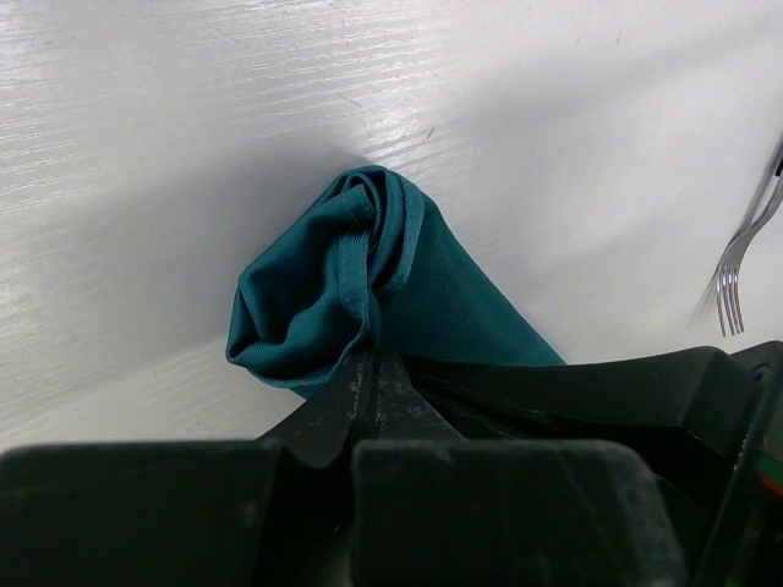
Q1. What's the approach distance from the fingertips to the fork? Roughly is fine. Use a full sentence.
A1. Along where the gripper points, the separation between its tips and the fork is 13 centimetres.

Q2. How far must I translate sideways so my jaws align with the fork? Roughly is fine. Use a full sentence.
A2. Taken left-right from the claw, the fork is located 22 centimetres to the right.

